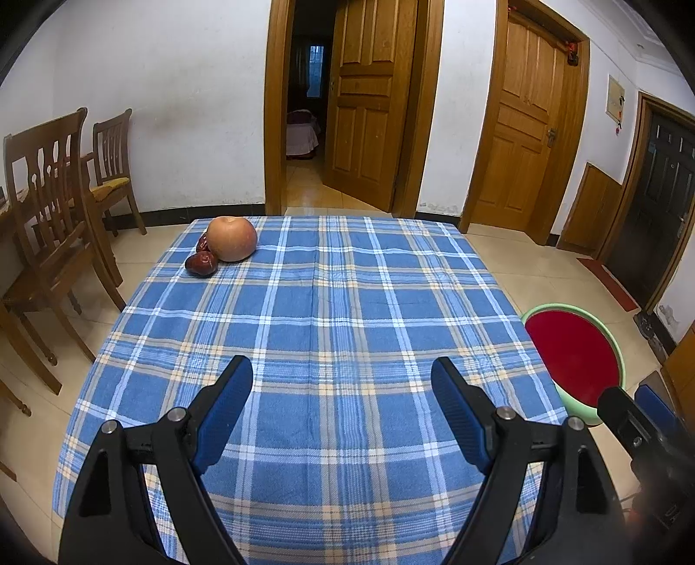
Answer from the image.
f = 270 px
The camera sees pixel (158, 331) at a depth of 26 cm.
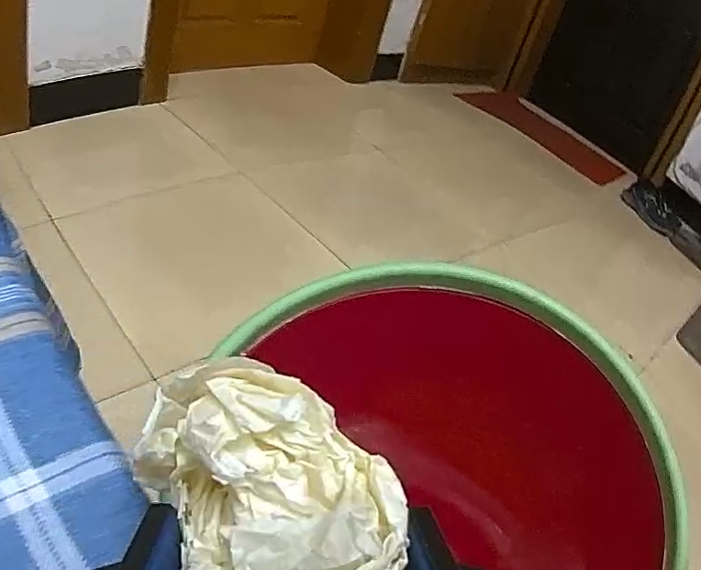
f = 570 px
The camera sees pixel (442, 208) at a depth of 154 cm.
